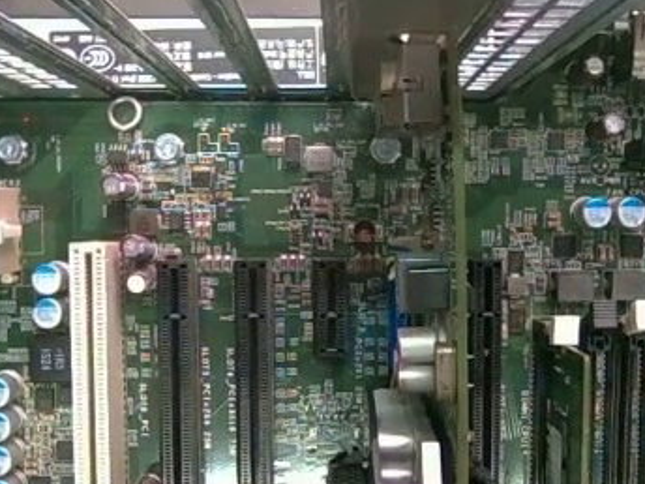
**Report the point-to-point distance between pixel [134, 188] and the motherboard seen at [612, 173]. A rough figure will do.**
13 centimeters

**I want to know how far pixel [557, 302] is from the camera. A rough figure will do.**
20 centimeters

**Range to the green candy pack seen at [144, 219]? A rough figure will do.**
This image doesn't seem to have a green candy pack in it.

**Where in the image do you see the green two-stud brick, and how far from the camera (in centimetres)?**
I can't see the green two-stud brick here.

